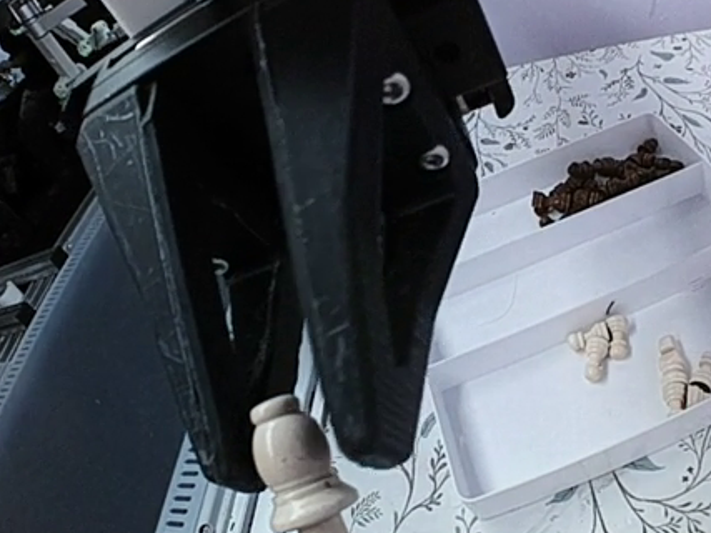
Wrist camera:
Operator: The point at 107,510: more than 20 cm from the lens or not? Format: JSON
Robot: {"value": true}
